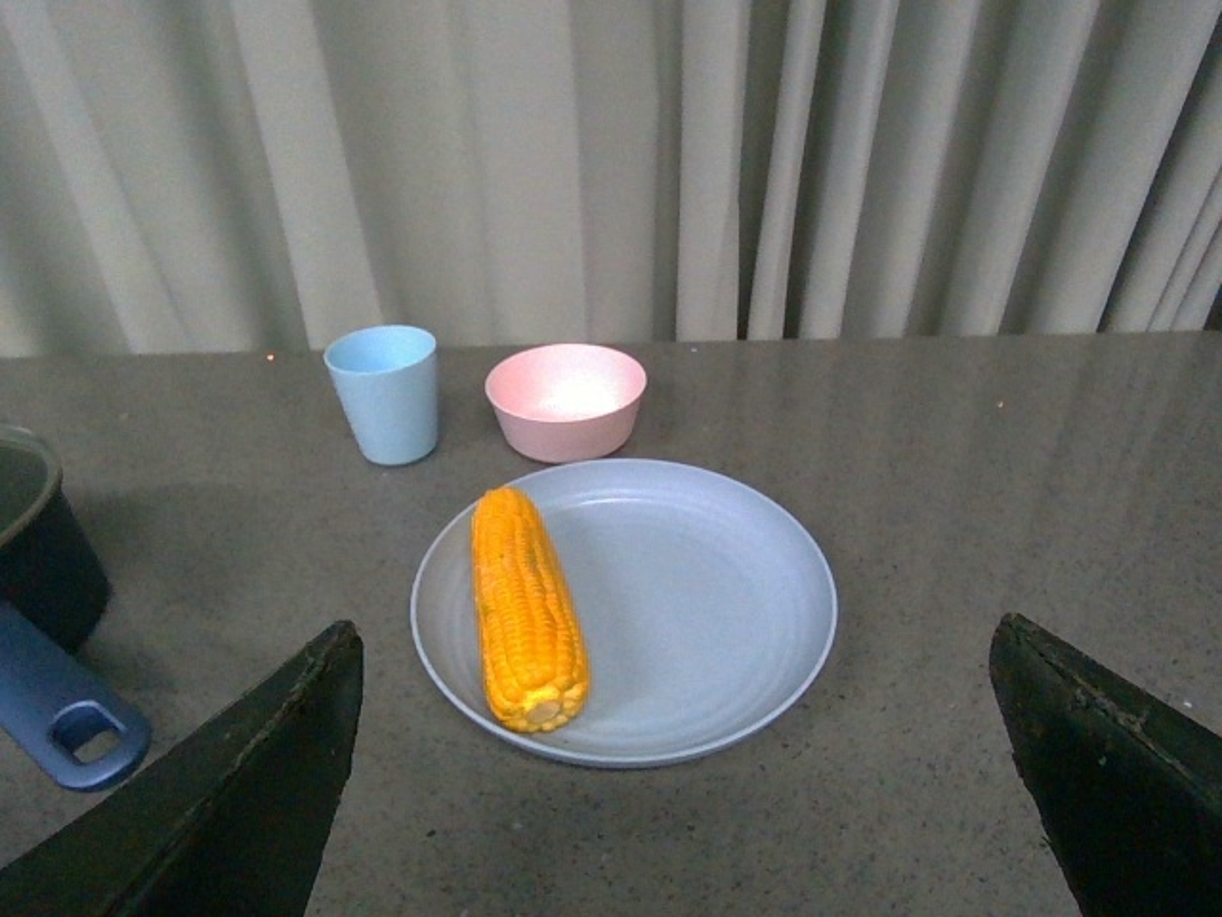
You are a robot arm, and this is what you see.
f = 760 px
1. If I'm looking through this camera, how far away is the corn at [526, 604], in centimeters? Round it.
36
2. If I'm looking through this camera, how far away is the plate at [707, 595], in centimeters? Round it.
42
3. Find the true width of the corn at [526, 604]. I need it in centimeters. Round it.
5
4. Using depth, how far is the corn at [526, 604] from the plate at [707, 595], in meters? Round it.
0.11
